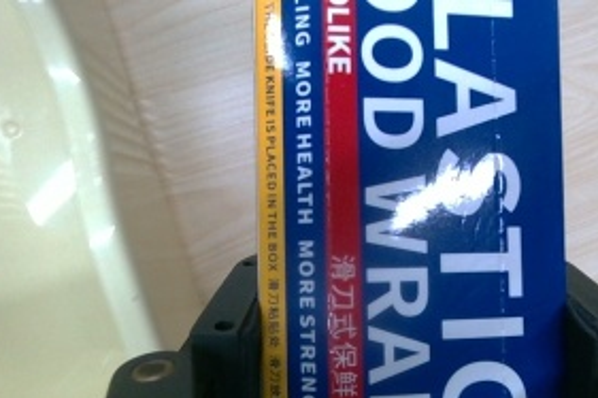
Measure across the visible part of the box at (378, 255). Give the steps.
Physical size ≈ 5.3 cm
Endpoints: (259, 258), (561, 251)
Size in pixels = √((561 - 259)² + (258 - 251)²) = 302 px
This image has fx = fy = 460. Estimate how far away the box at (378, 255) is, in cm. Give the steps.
Depth = focal length × physical size / size in pixels = 460 × 5.3 / 302 = 8.1 cm
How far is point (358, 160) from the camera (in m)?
0.080
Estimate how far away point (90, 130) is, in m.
0.144
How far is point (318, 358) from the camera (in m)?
0.078
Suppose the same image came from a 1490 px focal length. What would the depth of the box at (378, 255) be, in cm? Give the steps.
Depth = focal length × physical size / size in pixels = 1490 × 5.3 / 302 = 26.1 cm
